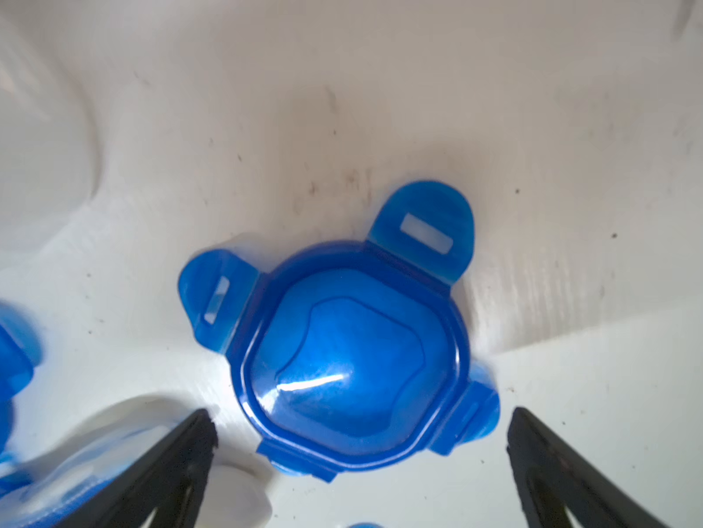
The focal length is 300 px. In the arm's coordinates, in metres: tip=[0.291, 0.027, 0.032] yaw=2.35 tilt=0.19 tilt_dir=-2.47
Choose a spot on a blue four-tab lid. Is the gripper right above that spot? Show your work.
Blue four-tab lid: pixel (356, 357)
Spot straight below the gripper: (357, 391)
Gap right in the image ≈ 0.000 m
Gap up in the image ≈ 0.014 m
Image right, in the arm's axes = (cos(yaw), sin(yaw)) = (cos(2.35), sin(2.35)) = (-0.703, 0.711)
Image up, in the arm's axes = (-sin(yaw), cos(yaw)) = (-0.711, -0.703)
Move = gap right × image right + gap up × image up = 0.000 × (-0.703, 0.711) + 0.014 × (-0.711, -0.703) = (-0.010, -0.010) m
Target = tip + move = (0.291, 0.027) + (-0.010, -0.010) = (0.281, 0.017) m
Distance to move = √((-0.010)² + (-0.010)²) = 0.014 m
Lined up (within 0.02 m)? 0.014 < 0.02, so yes
